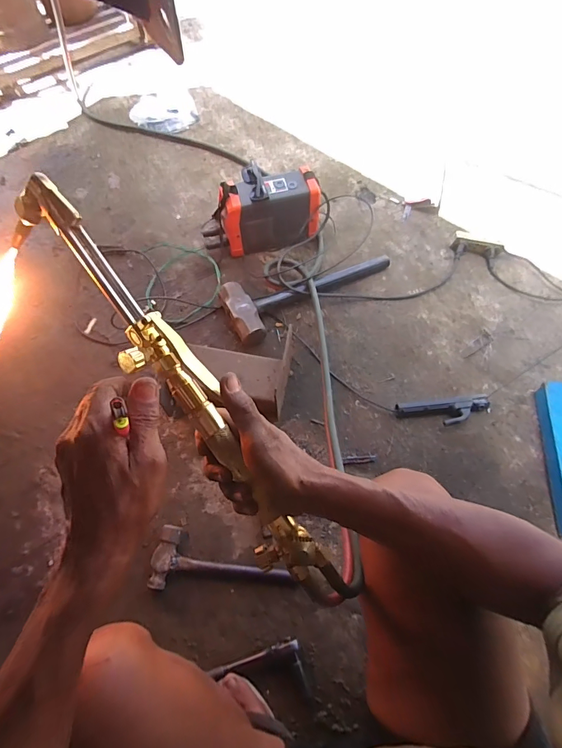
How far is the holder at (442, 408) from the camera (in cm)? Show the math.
Endpoints: (395, 415), (490, 405)
Actual span: about 19.9 cm
Span in the image = sqrt((490 - 395)^2 + (415 - 405)^2) = 96 px
Focal length: about 390 px
Distance from the camera = focal length * actual span / span in the image = 390 * 19.9 / 96 = 80.8 cm
